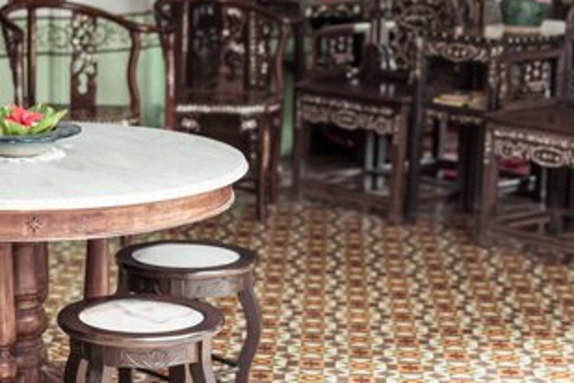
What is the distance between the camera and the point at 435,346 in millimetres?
5498

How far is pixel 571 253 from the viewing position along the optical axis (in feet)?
22.4

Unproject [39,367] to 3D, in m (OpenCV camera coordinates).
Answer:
(-0.76, 0.54, 4.55)

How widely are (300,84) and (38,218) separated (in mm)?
4256

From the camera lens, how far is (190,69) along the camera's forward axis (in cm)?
821

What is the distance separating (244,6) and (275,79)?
16.6 inches

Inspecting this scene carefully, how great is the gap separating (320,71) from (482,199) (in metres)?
1.38

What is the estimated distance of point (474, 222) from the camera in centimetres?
758

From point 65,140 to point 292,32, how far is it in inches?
169

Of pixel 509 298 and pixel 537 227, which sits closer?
pixel 509 298

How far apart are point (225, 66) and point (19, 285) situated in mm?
3740

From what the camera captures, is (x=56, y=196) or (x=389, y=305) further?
(x=389, y=305)

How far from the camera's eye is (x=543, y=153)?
6.73 m

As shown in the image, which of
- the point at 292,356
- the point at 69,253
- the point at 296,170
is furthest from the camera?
the point at 296,170

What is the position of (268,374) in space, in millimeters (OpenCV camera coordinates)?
(-63, 624, 5099)

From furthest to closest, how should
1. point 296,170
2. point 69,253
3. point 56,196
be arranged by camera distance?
point 296,170
point 69,253
point 56,196

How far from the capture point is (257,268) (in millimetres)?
6540

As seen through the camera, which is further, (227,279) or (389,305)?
(389,305)

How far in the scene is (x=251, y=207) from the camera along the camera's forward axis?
7.81 metres

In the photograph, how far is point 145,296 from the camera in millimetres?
4026

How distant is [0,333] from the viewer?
412cm

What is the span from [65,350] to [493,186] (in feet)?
8.15

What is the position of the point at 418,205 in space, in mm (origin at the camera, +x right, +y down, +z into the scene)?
(690, 73, 7893)
